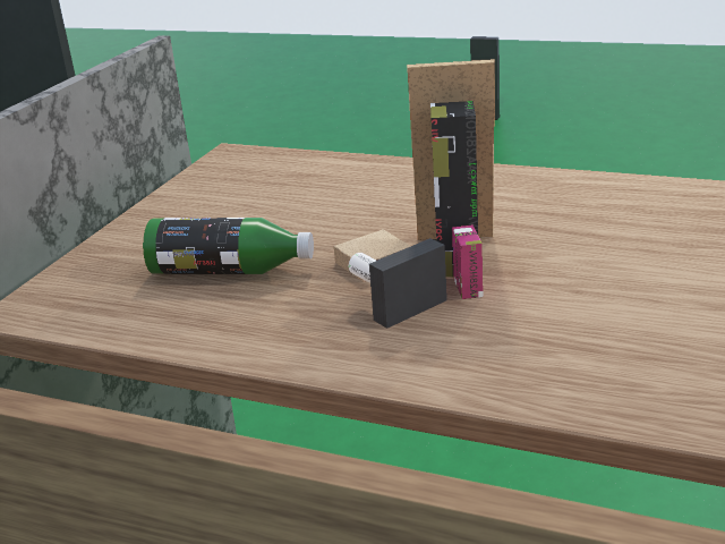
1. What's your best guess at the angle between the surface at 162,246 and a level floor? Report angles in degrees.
approx. 64 degrees
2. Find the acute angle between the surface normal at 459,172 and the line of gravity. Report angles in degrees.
approx. 90 degrees
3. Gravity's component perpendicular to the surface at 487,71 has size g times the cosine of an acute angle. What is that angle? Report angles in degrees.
approx. 75 degrees
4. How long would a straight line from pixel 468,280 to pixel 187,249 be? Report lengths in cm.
approx. 31.6 cm
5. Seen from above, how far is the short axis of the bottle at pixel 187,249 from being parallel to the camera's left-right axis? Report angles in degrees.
approx. 79 degrees
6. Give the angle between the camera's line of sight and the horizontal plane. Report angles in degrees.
approx. 28 degrees
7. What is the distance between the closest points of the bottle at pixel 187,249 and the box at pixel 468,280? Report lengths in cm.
approx. 16.2 cm
